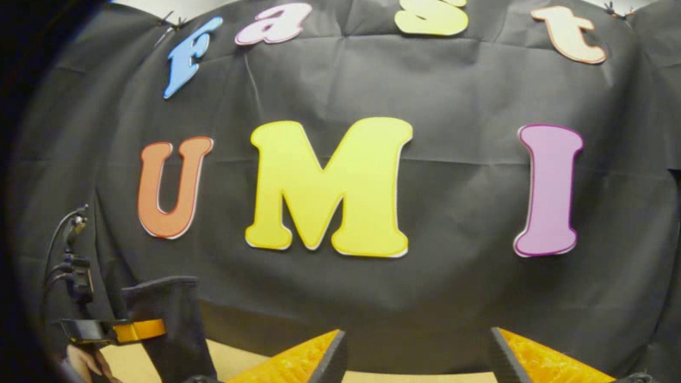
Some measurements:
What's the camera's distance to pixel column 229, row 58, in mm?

767 millimetres.

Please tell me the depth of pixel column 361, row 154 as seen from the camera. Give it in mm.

603 millimetres.

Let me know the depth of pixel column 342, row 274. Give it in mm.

593 millimetres.

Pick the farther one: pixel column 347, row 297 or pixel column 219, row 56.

Pixel column 219, row 56.

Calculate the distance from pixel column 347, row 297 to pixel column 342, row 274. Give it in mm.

63 millimetres.

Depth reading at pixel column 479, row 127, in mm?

547 millimetres.

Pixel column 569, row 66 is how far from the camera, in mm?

493 millimetres.

